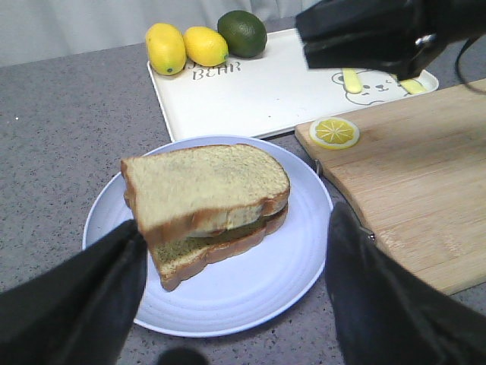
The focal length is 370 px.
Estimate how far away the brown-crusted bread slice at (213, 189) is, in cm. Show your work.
True size ≈ 14.4 cm
Edges: (127, 204), (288, 177)
Apparent size = sqrt((288 - 127)^2 + (204 - 177)^2) = 163 px
Distance = focal length * true size / apparent size = 370 * 14.4 / 163 = 32.7 cm
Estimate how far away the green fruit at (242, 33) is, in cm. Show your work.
True size ≈ 6.2 cm
Edges: (227, 42), (262, 22)
Apparent size = sqrt((262 - 227)^2 + (42 - 22)^2) = 40 px
Distance = focal length * true size / apparent size = 370 * 6.2 / 40 = 57.4 cm
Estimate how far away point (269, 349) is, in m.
0.283
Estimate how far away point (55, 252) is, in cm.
35.5
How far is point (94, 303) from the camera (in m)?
0.079
